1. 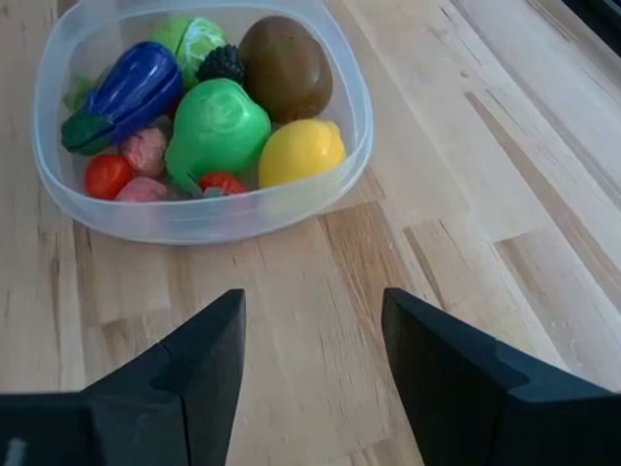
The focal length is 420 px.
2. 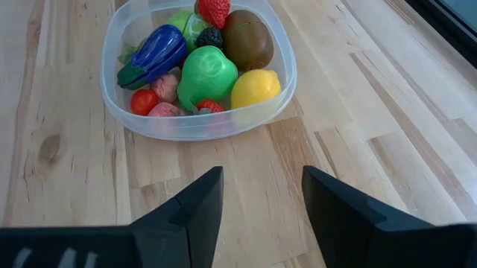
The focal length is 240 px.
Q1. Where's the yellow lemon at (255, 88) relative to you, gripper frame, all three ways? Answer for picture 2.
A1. left by 0.0 centimetres, then up by 2.0 centimetres, then forward by 11.1 centimetres

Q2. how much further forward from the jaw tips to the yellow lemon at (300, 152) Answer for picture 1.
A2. 11.1 centimetres

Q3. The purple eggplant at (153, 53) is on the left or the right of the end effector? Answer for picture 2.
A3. left

